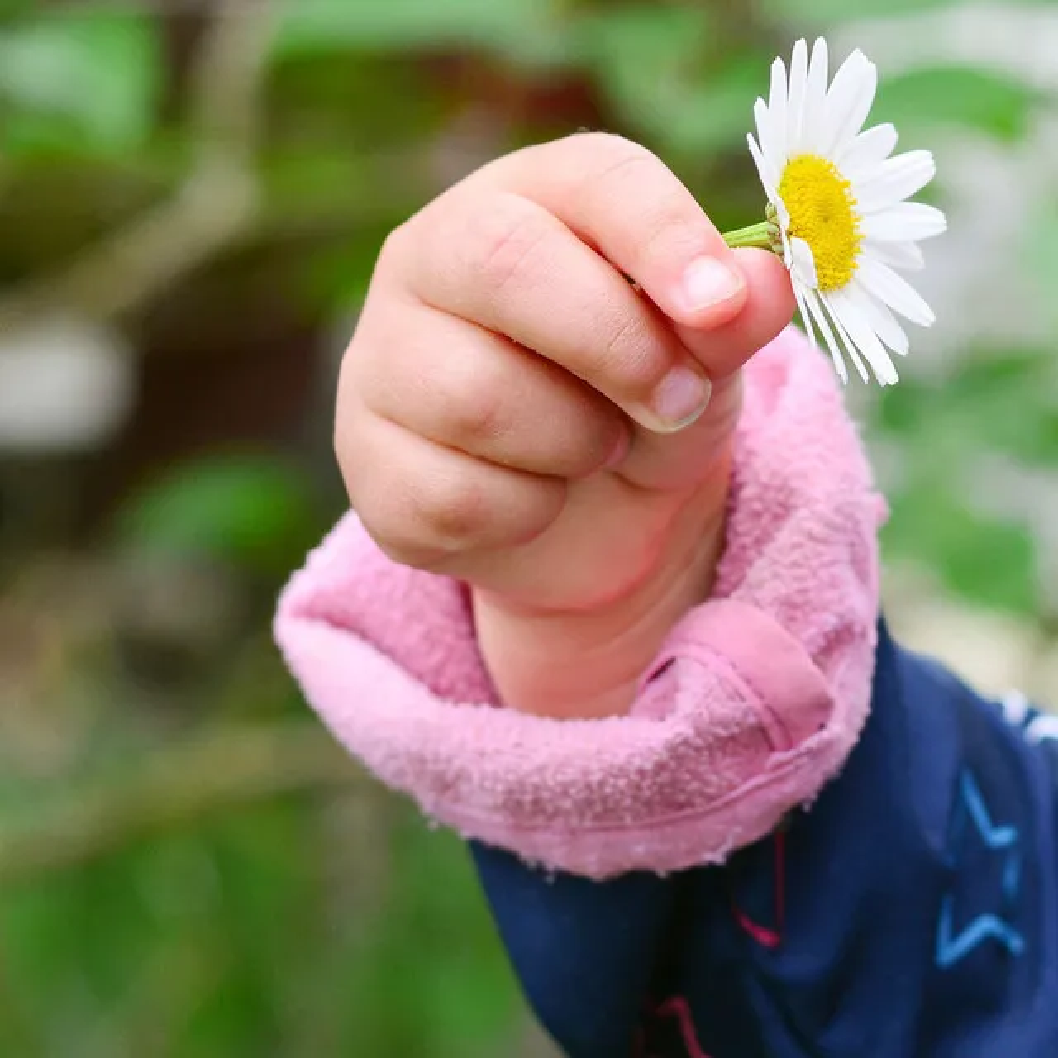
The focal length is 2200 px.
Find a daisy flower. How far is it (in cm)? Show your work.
Position in the image: (842, 209)
Endpoints: (802, 40), (881, 384)
Apparent size = sqrt((881 - 802)^2 + (384 - 40)^2) = 353 px
Real size ≈ 4.6 cm
Depth = focal length * real size / apparent size = 2200 * 4.6 / 353 = 28.7 cm
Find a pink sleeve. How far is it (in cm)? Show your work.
Position in the image: (693, 701)
Endpoints: (356, 756), (876, 577)
Apparent size = sqrt((876 - 356)^2 + (756 - 577)^2) = 550 px
Real size ≈ 9.4 cm
Depth = focal length * real size / apparent size = 2200 * 9.4 / 550 = 37.6 cm
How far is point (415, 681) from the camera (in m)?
0.396
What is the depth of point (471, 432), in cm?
32.3
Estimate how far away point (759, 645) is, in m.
0.366
